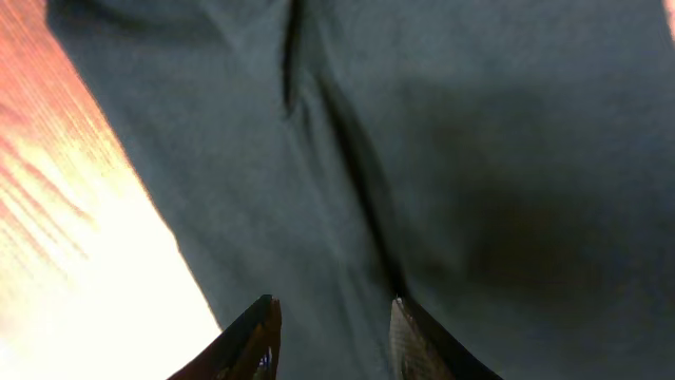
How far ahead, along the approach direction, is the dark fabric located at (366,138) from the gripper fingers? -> approximately 5.9 cm
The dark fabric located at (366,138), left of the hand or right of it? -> right
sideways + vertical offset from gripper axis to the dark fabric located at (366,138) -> 1.2 cm right, then 3.3 cm up
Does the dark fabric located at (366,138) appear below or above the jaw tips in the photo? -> above
